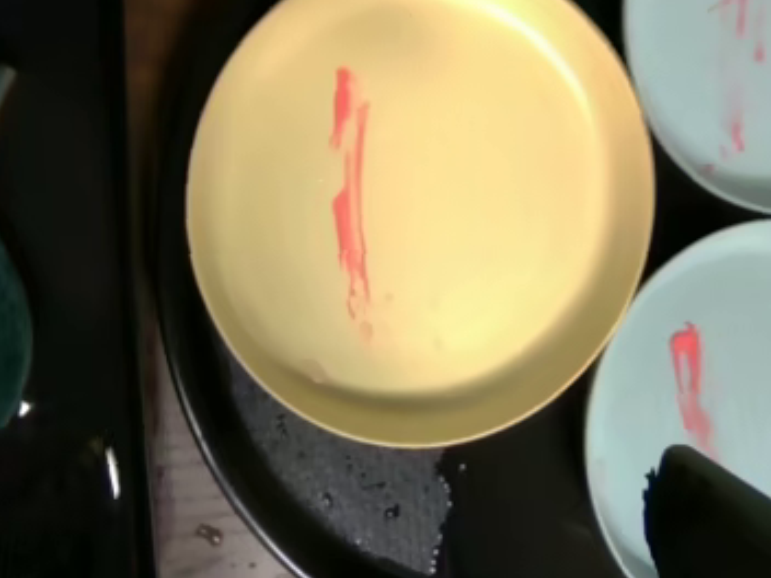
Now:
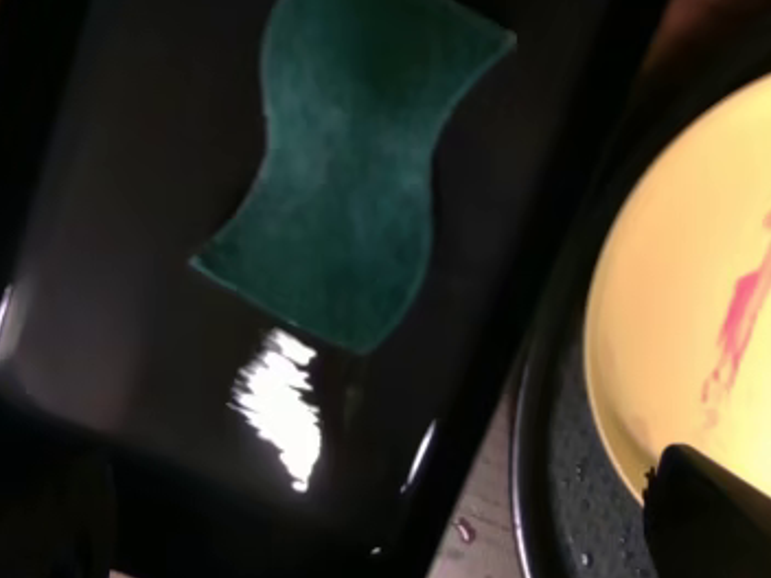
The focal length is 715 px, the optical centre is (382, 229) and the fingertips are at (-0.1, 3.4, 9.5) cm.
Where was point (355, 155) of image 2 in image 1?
out of view
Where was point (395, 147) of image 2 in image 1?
out of view
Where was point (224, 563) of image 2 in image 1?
out of view
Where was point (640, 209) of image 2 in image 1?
[205, 180]
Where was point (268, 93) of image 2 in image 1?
out of view
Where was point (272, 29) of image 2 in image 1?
out of view
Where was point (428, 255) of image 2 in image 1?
[25, 304]
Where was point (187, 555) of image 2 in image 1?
out of view
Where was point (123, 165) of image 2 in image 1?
out of view
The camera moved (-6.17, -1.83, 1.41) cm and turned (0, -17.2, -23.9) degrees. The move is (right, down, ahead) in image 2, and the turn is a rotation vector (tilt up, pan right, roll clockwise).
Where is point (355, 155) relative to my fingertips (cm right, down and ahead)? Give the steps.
Match in image 1: out of view, so can't triangulate
Estimated depth: about 24.1 cm
Right of the camera = (x - centre x) * depth / focal length = (355 - 382) * 24.1 / 715 = -0.9 cm
Down from the camera = (y - centre y) * depth / focal length = (155 - 229) * 24.1 / 715 = -2.5 cm
From the fingertips = (right, down, depth) - fingertips = (-0.9, -2.5, 24.1) - (-0.1, 3.4, 9.5) = (-0.8, -5.9, 14.6) cm
Is that point where the fingertips would close? no
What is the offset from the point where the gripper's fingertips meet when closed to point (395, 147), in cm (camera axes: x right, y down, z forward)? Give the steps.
Match in image 1: out of view, so can't triangulate
Estimated depth: about 24.1 cm
Right of the camera = (x - centre x) * depth / focal length = (395 - 382) * 24.1 / 715 = 0.4 cm
Down from the camera = (y - centre y) * depth / focal length = (147 - 229) * 24.1 / 715 = -2.8 cm
From the fingertips = (right, down, depth) - fingertips = (0.4, -2.8, 24.1) - (-0.1, 3.4, 9.5) = (0.5, -6.2, 14.6) cm
Is that point where the fingertips would close? no
